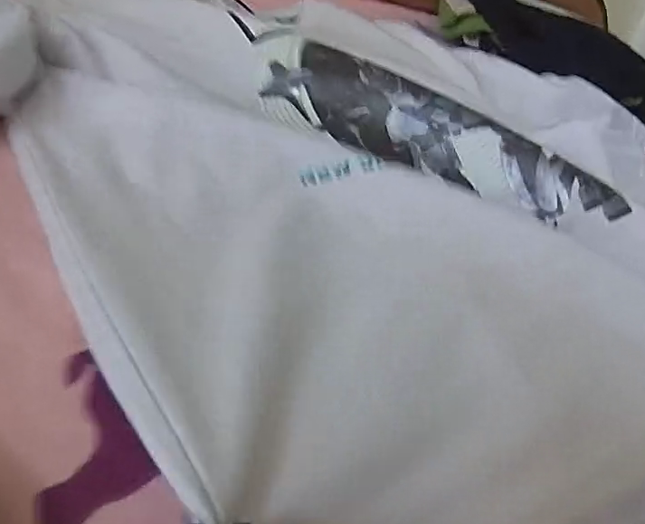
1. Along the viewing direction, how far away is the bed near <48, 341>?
0.226 m from the camera.
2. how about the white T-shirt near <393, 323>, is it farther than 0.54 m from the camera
no
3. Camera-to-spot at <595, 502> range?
About 0.226 m.
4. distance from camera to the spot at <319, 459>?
Roughly 0.199 m from the viewpoint.
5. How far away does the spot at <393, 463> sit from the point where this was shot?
It's about 0.207 m away.
